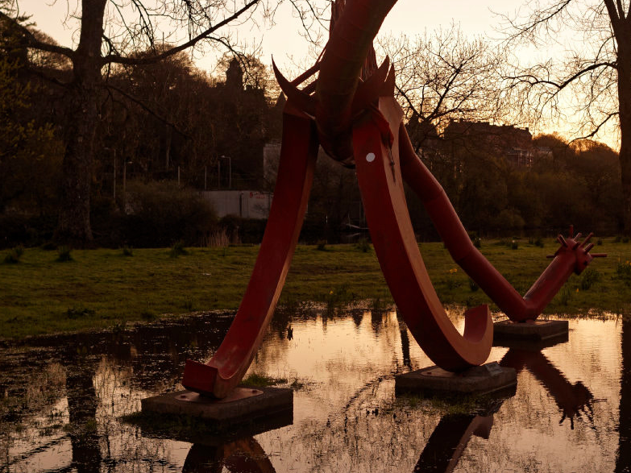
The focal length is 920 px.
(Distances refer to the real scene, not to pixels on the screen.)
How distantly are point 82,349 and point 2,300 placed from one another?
448cm

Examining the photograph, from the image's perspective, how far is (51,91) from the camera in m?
48.8

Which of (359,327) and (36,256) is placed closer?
(359,327)

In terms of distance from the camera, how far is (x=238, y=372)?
7199mm

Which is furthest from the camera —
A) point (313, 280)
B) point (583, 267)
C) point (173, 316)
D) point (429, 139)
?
point (429, 139)

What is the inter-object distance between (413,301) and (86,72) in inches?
734

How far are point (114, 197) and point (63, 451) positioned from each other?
93.3ft

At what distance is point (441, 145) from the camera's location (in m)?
31.5

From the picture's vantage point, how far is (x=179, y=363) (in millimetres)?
9713

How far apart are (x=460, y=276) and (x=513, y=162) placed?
27950 millimetres

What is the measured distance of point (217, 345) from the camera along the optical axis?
435 inches

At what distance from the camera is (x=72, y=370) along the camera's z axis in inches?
369

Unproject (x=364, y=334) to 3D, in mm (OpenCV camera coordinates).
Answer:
(644, 1239, 11719)

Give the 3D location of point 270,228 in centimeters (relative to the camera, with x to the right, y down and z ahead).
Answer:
(-35, -7, 753)

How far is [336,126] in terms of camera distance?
24.7ft

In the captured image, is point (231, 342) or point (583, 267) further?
point (583, 267)

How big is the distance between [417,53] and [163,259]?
15.9 metres

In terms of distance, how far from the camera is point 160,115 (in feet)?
83.6

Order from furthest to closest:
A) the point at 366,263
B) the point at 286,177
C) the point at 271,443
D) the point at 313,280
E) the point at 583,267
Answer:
the point at 366,263
the point at 313,280
the point at 583,267
the point at 286,177
the point at 271,443

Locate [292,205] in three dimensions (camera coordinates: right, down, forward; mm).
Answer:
(-178, -258, 7678)

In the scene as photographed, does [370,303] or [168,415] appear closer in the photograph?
[168,415]

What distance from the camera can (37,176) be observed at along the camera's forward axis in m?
40.3

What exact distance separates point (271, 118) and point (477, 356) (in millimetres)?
54169
